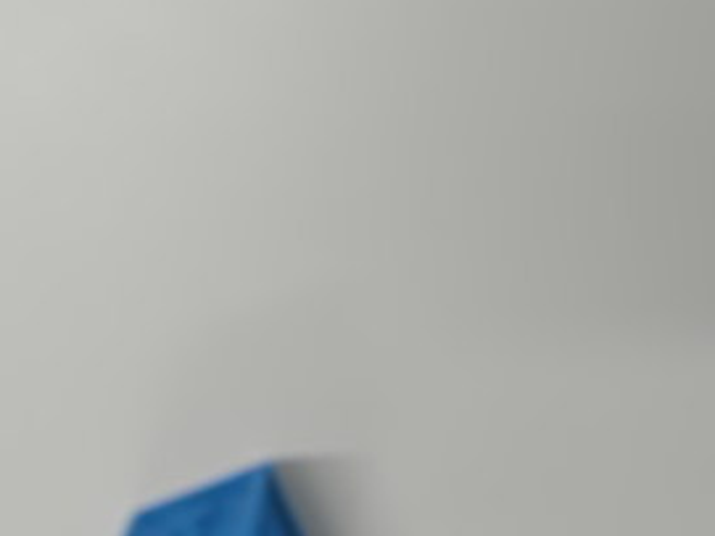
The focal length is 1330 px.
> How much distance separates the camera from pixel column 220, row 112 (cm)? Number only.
44.3
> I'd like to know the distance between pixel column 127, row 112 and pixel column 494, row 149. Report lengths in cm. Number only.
12.2
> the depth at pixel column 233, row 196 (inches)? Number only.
17.8
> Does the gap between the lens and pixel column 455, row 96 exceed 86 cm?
nope
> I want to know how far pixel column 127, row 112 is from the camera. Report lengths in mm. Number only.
445
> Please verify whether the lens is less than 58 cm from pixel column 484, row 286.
yep
